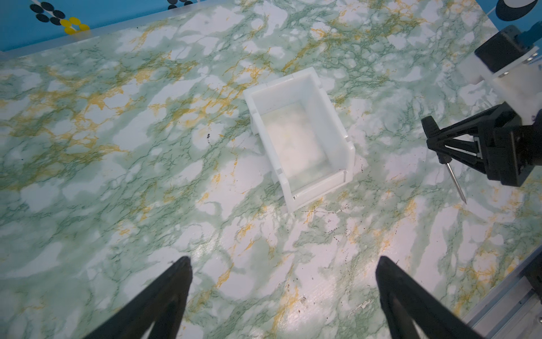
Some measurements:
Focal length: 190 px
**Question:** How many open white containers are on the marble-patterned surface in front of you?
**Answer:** There is one open white container.

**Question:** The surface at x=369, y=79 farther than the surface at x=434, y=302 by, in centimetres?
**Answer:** 34.1

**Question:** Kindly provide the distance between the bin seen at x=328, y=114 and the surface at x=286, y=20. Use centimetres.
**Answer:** 25.9

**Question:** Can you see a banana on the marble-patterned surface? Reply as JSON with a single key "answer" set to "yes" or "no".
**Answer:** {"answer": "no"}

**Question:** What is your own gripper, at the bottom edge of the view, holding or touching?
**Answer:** My gripper is open and isn't holding or touching anything.

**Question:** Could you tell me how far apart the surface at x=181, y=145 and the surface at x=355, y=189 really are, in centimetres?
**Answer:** 31.3

